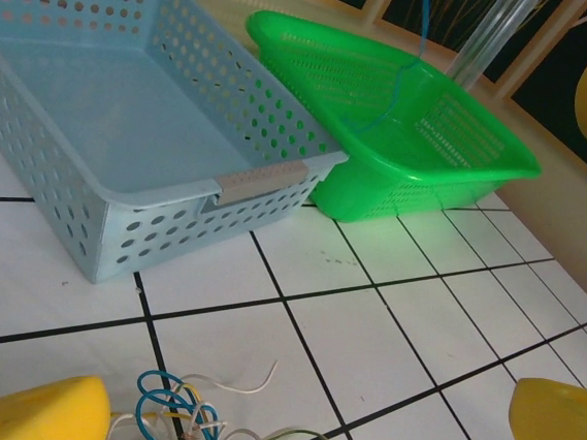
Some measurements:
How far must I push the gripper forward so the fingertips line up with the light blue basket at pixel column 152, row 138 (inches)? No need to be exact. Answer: 12 in.
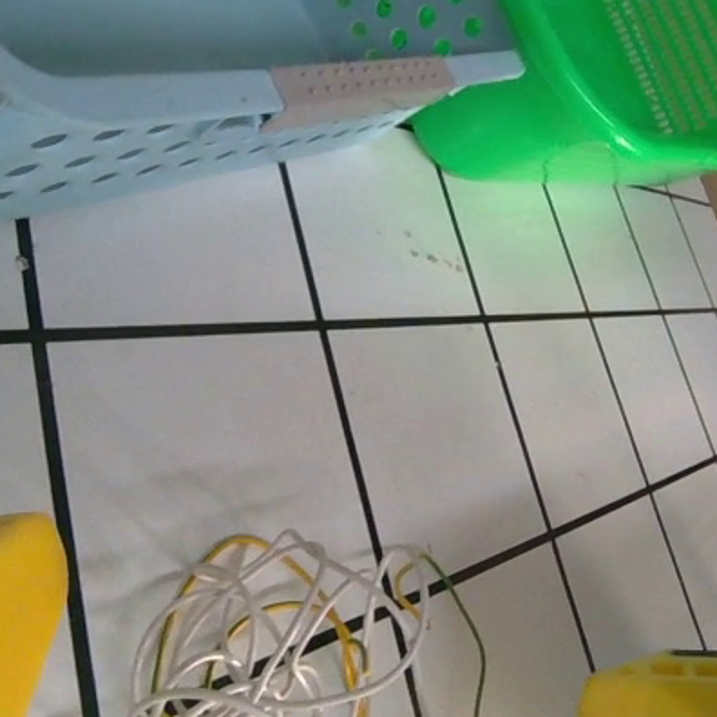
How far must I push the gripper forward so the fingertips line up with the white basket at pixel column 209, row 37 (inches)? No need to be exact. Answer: 9 in.
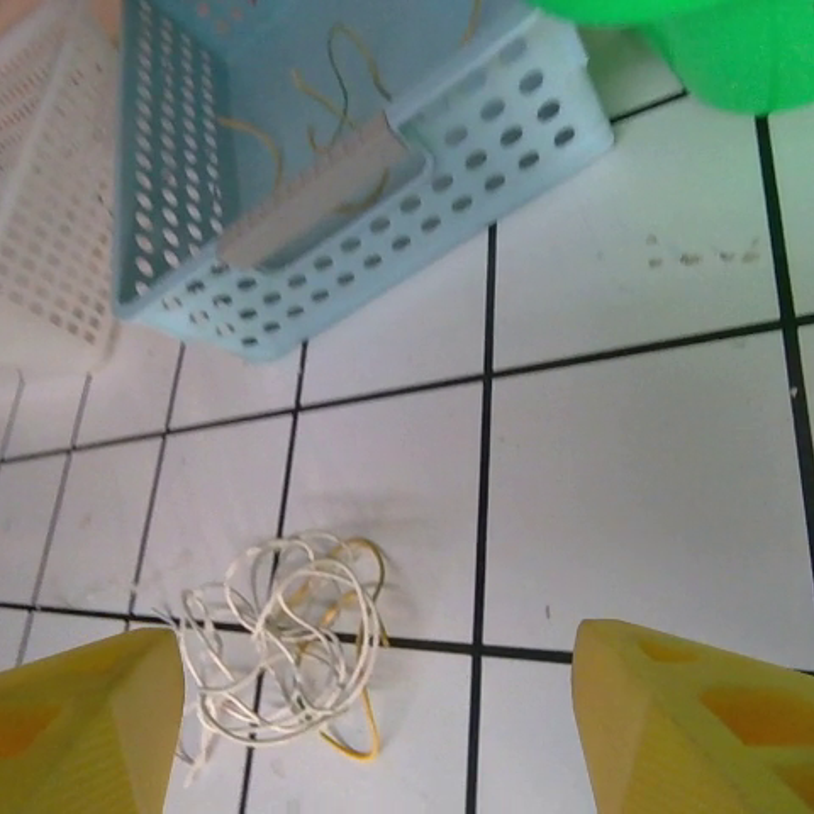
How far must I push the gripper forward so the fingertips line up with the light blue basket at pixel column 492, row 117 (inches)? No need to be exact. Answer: 7 in.
